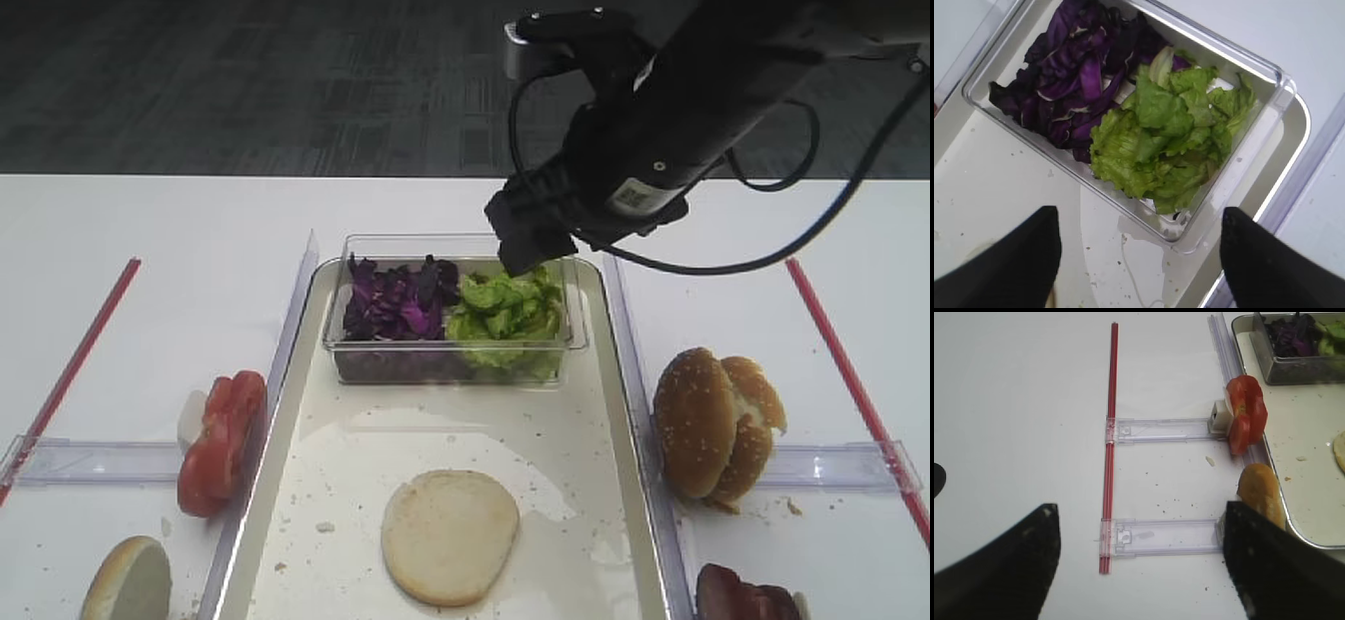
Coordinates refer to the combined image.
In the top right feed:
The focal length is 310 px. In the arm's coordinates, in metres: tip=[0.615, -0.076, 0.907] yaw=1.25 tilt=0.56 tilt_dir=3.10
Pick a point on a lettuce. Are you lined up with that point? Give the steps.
Lettuce: pixel (1165, 140)
Spot straight below the gripper: (1166, 212)
Offset right in the picture ≈ 0.002 m
Offset up in the picture ≈ 0.052 m
Picture right, in the arm's axes = (cos(yaw), sin(yaw)) = (cos(1.25), sin(1.25)) = (0.315, 0.949)
Picture up, in the arm's axes = (-sin(yaw), cos(yaw)) = (-0.949, 0.315)
Move = offset right × picture right + offset up × picture up = 0.002 × (0.315, 0.949) + 0.052 × (-0.949, 0.315) = (-0.049, 0.018) m
Target = tip + move = (0.615, -0.076) + (-0.049, 0.018) = (0.566, -0.058) m
Distance to move = √((-0.049)² + 0.018²) = 0.052 m
Lined up (within 0.02 m)? 0.052 ≥ 0.02, so no
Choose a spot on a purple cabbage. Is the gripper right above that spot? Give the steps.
Purple cabbage: pixel (1072, 77)
Spot straight below the gripper: (1166, 212)
Offset right in the picture ≈ -0.076 m
Offset up in the picture ≈ 0.109 m
Picture right, in the arm's axes = (cos(yaw), sin(yaw)) = (cos(1.25), sin(1.25)) = (0.315, 0.949)
Picture up, in the arm's axes = (-sin(yaw), cos(yaw)) = (-0.949, 0.315)
Move = offset right × picture right + offset up × picture up = -0.076 × (0.315, 0.949) + 0.109 × (-0.949, 0.315) = (-0.127, -0.038) m
Target = tip + move = (0.615, -0.076) + (-0.127, -0.038) = (0.488, -0.114) m
Distance to move = √((-0.127)² + (-0.038)²) = 0.133 m
Lined up (within 0.02 m)? 0.133 ≥ 0.02, so no
